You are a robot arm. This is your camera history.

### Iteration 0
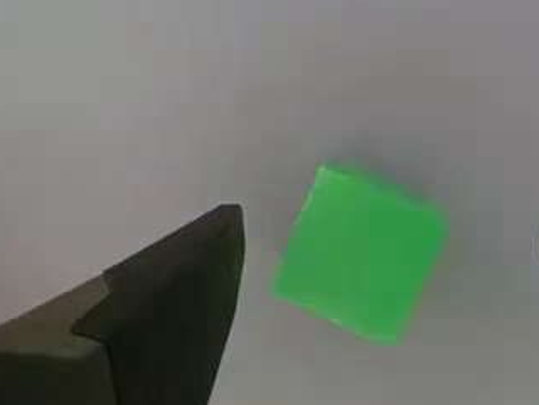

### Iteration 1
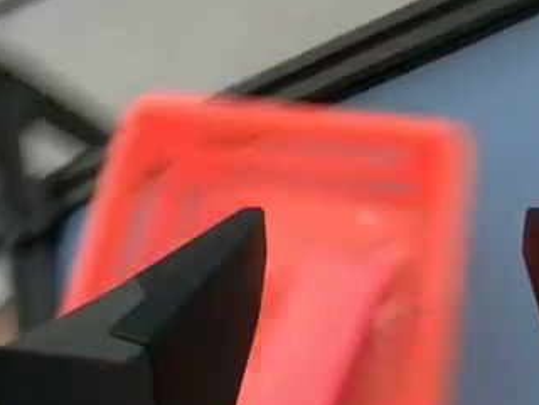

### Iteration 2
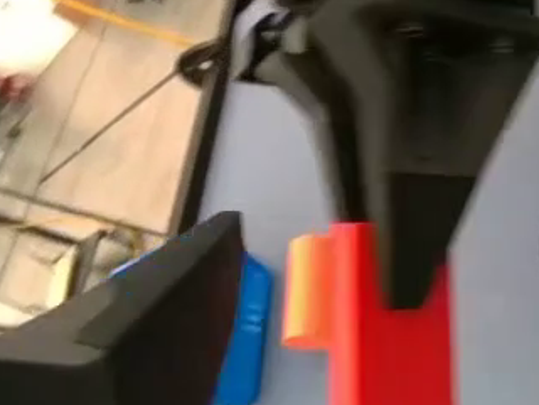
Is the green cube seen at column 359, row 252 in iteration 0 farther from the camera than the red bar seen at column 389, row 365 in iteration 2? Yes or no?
No.
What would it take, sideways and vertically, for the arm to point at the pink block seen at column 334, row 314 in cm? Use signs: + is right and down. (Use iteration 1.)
-1.4, +5.7
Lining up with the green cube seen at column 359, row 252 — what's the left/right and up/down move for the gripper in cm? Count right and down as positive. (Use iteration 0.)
-0.7, +0.7
